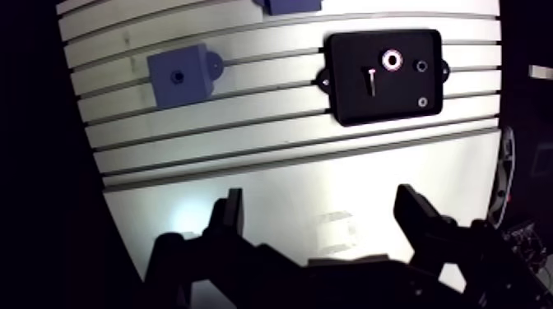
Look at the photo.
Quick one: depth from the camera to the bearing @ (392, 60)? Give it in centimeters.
46.6 cm
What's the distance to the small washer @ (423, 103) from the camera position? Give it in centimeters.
49.5 cm
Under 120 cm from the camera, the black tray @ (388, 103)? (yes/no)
yes
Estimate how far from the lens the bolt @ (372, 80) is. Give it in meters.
0.471 m
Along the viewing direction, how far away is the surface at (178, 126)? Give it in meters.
0.503 m
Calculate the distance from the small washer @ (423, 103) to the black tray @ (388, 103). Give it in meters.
0.070 m
